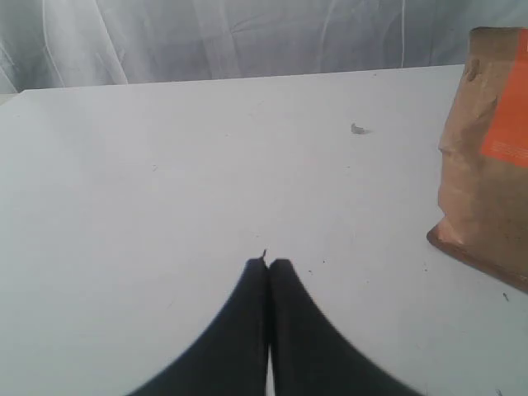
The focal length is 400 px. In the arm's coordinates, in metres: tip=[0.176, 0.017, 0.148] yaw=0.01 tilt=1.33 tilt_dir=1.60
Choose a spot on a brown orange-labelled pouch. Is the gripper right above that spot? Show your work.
Brown orange-labelled pouch: pixel (483, 194)
Where the gripper would land: below the image
Error right in the image ≈ 0.143 m
Error up in the image ≈ 0.145 m
Image right, in the arm's axes = (cos(yaw), sin(yaw)) = (cos(0.01), sin(0.01)) = (1.000, 0.010)
Image up, in the arm's axes = (-sin(yaw), cos(yaw)) = (-0.010, 1.000)
Move = error right · image right + error up · image up = 0.143 · (1.000, 0.010) + 0.145 · (-0.010, 1.000) = (0.142, 0.146) m
Goal = tip + move = (0.176, 0.017) + (0.142, 0.146) = (0.318, 0.163) m
Length of the move = √(0.142² + 0.146²) = 0.204 m
Lined up (within 0.02 m)? 0.204 ≥ 0.02, so no
